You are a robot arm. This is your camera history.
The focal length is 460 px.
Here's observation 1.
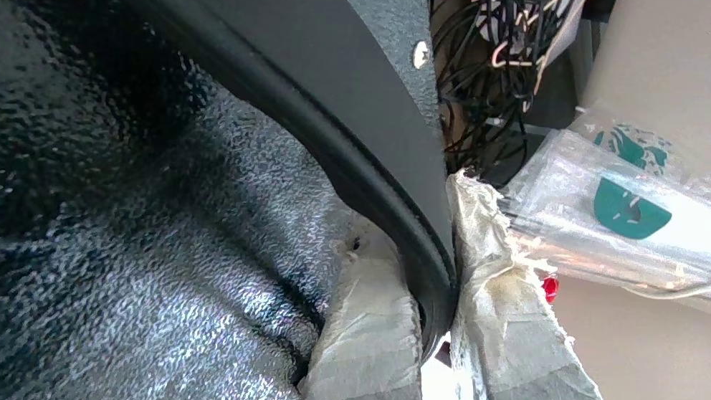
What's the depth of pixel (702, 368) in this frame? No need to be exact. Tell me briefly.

Its depth is about 495 mm.

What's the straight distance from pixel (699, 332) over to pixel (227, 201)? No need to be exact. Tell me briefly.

Roughly 575 mm.

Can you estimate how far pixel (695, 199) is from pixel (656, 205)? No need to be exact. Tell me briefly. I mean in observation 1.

I get 44 mm.

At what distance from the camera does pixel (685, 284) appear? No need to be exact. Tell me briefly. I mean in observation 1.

Looks like 468 mm.

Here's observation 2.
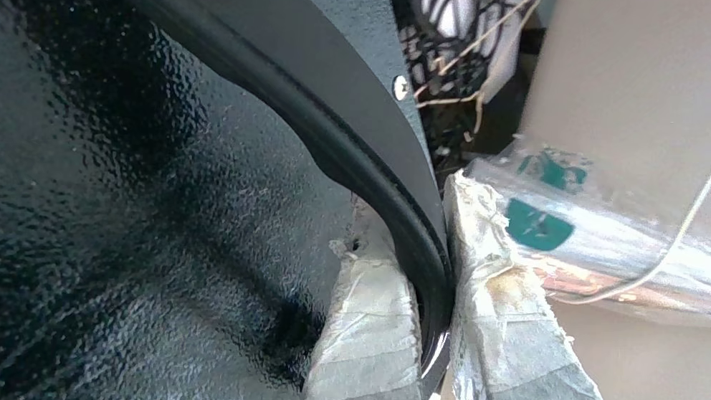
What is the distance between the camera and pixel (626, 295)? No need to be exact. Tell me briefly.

It's roughly 530 mm from the lens.

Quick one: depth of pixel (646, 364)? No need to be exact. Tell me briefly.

I'd estimate 537 mm.

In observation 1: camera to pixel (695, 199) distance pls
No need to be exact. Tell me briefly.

It's roughly 461 mm from the lens.

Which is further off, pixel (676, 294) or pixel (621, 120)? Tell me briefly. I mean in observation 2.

Pixel (621, 120) sits farther back.

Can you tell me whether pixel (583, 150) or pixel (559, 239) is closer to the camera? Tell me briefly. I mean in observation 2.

Pixel (559, 239) is closest.

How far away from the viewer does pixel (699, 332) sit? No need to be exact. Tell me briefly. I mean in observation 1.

Somewhere near 503 mm.

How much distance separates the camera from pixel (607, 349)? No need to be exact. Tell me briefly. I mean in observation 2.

It's about 561 mm away.

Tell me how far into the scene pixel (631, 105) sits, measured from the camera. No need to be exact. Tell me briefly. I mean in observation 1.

Around 596 mm.

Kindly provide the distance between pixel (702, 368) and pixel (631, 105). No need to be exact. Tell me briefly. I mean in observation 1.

Around 335 mm.

